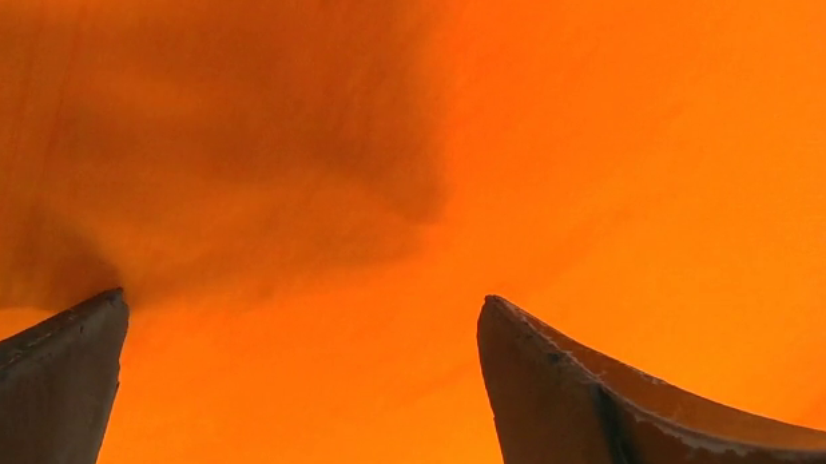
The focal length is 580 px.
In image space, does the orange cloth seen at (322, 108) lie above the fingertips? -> Yes.
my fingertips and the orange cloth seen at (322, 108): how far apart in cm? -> 5.0 cm.
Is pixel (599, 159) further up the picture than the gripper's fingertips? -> Yes.
